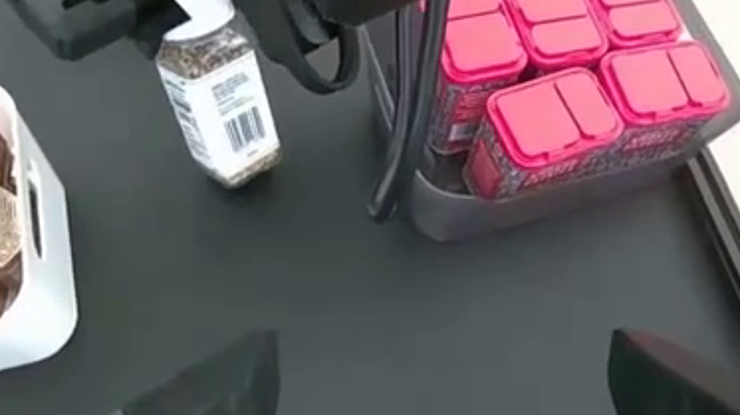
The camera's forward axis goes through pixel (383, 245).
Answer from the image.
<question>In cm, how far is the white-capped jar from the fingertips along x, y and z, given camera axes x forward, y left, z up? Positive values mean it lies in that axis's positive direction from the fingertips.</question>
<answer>[21.6, 10.0, 11.1]</answer>
